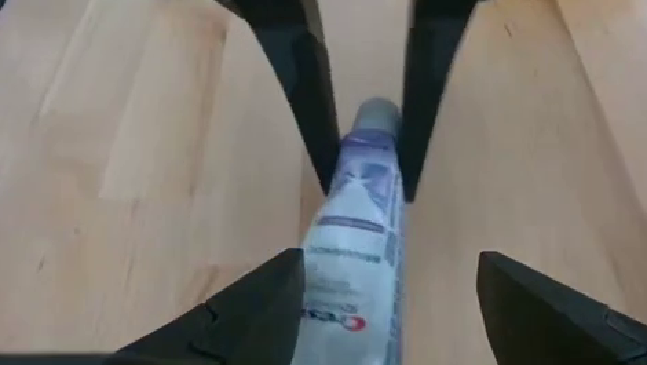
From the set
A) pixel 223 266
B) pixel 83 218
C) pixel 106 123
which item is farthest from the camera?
pixel 106 123

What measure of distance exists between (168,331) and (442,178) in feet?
0.471

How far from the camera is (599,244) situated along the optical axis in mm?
164

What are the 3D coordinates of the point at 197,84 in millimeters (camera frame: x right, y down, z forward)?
(-64, -50, 237)

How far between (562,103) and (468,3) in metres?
0.110

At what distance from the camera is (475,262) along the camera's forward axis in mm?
167

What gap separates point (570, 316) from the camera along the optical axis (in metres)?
0.067

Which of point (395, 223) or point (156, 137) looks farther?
point (156, 137)

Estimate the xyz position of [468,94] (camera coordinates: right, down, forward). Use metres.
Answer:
(0.070, -0.042, 0.211)

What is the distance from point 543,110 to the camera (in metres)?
0.200

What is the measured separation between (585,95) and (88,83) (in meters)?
0.252

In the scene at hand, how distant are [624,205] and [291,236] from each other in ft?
0.443

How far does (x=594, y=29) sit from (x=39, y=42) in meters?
0.310

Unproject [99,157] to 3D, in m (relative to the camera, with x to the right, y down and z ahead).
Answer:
(-0.105, -0.012, 0.219)

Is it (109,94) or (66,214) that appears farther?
(109,94)

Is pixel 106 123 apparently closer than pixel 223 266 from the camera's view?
No

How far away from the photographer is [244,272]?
0.583ft

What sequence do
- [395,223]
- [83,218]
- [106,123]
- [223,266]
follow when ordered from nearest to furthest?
[395,223], [223,266], [83,218], [106,123]

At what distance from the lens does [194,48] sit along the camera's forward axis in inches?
9.94

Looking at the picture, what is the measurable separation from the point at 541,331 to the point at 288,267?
1.96 inches

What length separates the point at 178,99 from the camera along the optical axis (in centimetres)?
23.3

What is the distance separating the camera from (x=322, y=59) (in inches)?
5.40

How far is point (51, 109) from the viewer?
241 millimetres
